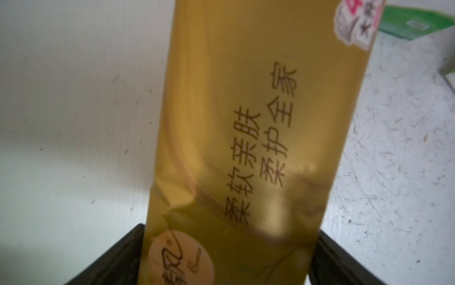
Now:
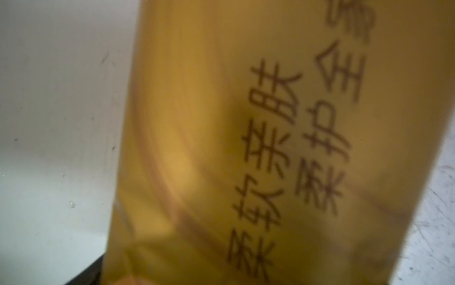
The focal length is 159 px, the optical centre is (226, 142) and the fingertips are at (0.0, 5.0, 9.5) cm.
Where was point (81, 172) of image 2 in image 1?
[98, 173]
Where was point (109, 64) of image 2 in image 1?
[119, 83]
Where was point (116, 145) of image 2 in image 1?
[129, 150]
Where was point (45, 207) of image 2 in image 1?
[68, 205]
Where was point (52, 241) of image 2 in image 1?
[75, 233]
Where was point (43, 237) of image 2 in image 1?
[68, 229]
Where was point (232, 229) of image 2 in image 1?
[227, 197]
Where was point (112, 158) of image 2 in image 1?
[126, 159]
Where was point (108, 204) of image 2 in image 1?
[122, 198]
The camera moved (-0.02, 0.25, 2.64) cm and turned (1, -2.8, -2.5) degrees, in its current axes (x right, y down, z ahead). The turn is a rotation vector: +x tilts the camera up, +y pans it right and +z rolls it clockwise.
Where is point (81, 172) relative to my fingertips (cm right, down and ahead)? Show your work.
In image 1: (98, 173)
Lens distortion: small
With the camera's turn undone = (98, 173) rotated by (-1, 2.8, 2.5) degrees = (109, 169)
Parallax in x = 109 - 81 = 28 px
Pixels from centre = 109 - 226 = -117 px
Depth = (focal length · move right - pixels from centre · move ahead) / parallax = (159 · (-0.02) - (-117) · 2.64) / 28 = (-3.18 - (-308.88)) / 28 = 305.7 / 28 = 10.9 cm
Right of the camera = (x - centre x) · depth / focal length = (81 - 226) · 10.9 / 159 = -9.9 cm
Down from the camera = (y - centre y) · depth / focal length = (172 - 142) · 10.9 / 159 = 2.1 cm
Offset = (right, down, depth) - fingertips = (-9.9, 2.1, 10.9) - (0.0, 5.0, 9.5) = (-9.9, -2.9, 1.4) cm
Between the fingers? no
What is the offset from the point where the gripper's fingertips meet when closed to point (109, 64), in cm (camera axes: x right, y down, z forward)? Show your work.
In image 1: (119, 83)
Lens distortion: small
With the camera's turn undone = (119, 83) rotated by (-1, 2.8, 2.5) degrees = (133, 84)
Parallax in x = 133 - 109 = 24 px
Pixels from centre = 133 - 226 = -93 px
Depth = (focal length · move right - pixels from centre · move ahead) / parallax = (159 · (-0.02) - (-93) · 2.64) / 24 = (-3.18 - (-245.52)) / 24 = 242.34 / 24 = 10.1 cm
Right of the camera ≈ -7.5 cm
Down from the camera ≈ -4.6 cm
Offset = (right, down, depth) - fingertips = (-7.5, -4.6, 10.1) - (0.0, 5.0, 9.5) = (-7.5, -9.6, 0.6) cm
Between the fingers? no
